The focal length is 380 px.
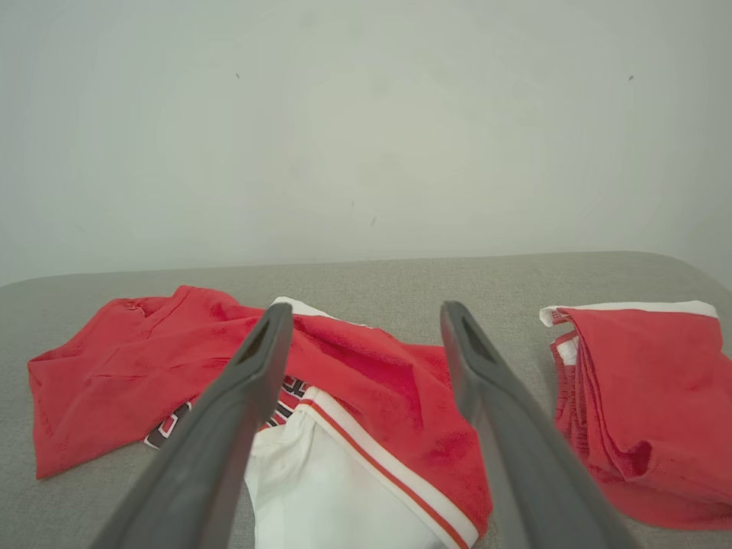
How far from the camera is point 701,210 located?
0.560 m

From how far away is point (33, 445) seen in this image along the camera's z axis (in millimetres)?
285

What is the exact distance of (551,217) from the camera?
598mm

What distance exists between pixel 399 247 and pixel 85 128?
0.558 m

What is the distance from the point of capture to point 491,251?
0.640 m

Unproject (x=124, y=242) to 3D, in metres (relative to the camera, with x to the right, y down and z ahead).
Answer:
(-0.458, -0.060, 0.717)

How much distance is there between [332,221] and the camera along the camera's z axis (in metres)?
0.646

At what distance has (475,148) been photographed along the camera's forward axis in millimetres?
559

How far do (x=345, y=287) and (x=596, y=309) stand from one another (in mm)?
256

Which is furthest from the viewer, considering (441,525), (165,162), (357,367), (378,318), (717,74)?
(165,162)

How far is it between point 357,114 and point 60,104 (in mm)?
488

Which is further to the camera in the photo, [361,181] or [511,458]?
[361,181]

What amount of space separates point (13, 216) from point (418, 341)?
84.4 cm

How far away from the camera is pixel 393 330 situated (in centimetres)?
35.2

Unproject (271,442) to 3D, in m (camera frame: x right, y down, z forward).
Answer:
(-0.057, 0.102, 0.227)

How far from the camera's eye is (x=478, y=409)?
0.255 feet

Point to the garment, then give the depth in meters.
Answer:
(121, 357), 0.321 meters

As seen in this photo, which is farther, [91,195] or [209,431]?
[91,195]

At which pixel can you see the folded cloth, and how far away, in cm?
(655, 397), 21.9 cm
